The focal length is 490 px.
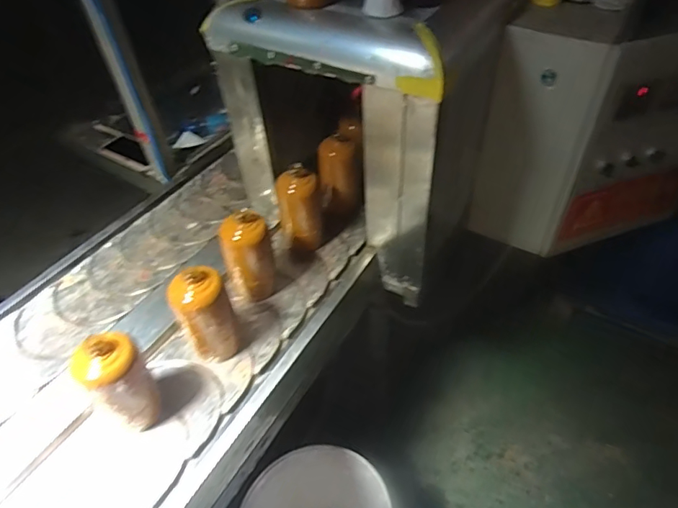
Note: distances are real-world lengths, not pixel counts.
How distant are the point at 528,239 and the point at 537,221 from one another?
2.08 inches

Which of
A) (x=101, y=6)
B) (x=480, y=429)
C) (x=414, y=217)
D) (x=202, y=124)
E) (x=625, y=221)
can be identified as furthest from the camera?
(x=202, y=124)

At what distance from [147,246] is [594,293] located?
50.42 inches

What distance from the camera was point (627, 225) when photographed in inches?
43.39

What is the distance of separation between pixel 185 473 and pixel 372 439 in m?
0.832

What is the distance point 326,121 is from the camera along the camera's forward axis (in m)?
1.048

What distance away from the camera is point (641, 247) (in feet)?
4.599

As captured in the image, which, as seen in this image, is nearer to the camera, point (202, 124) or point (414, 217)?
point (414, 217)

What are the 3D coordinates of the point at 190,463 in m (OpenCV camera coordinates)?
(-0.208, 0.298, 0.732)

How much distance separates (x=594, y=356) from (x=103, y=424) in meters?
1.305

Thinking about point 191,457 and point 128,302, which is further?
point 128,302

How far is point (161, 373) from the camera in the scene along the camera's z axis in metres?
0.815

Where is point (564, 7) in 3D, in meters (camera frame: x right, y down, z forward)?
(0.419, -0.459, 0.854)

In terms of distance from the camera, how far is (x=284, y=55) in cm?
75.9

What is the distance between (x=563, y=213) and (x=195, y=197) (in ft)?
2.673

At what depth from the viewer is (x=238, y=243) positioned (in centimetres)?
83.6

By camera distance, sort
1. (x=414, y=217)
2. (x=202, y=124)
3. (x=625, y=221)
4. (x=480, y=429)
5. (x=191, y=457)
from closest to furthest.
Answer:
1. (x=191, y=457)
2. (x=414, y=217)
3. (x=625, y=221)
4. (x=480, y=429)
5. (x=202, y=124)

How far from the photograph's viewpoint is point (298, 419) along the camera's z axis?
104.7 cm

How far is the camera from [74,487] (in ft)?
2.393

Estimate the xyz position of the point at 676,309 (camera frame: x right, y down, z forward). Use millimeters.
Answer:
(987, 162, 1344)

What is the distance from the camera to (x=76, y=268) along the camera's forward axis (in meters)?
0.987

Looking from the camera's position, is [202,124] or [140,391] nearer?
[140,391]

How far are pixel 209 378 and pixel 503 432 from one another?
0.980 m
